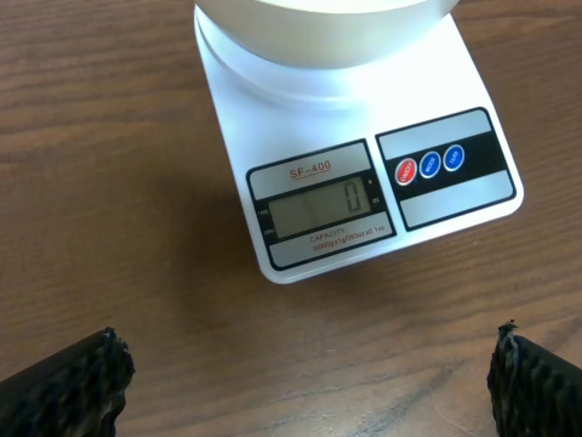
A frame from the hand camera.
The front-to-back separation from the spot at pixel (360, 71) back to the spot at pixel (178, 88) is 44 mm.
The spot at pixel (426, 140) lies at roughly 213 mm from the camera.
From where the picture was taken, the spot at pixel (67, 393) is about 80 mm away.
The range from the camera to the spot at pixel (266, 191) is 207 mm.
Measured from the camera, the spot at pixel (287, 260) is 202 mm away.
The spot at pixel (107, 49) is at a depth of 254 mm.
